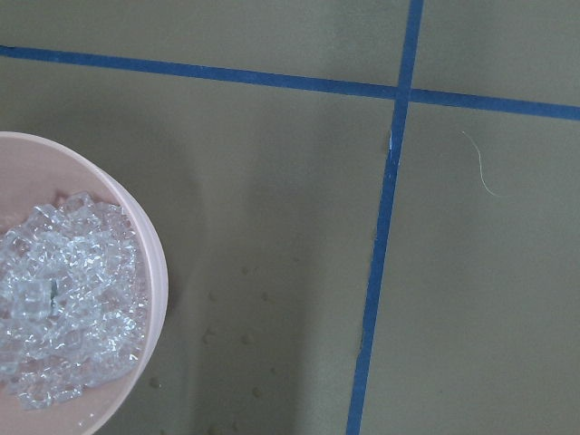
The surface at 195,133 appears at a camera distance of 34.0 centimeters.
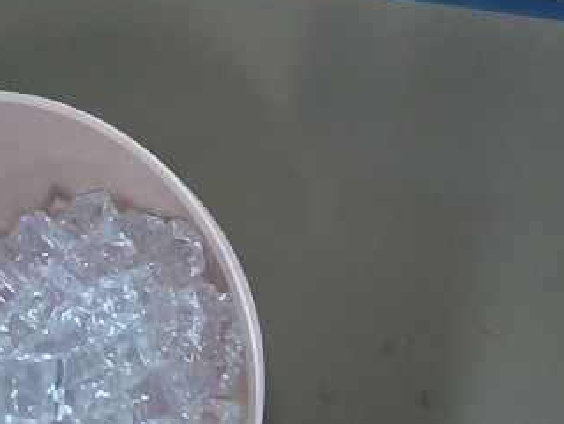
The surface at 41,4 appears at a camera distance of 38.7 centimeters.
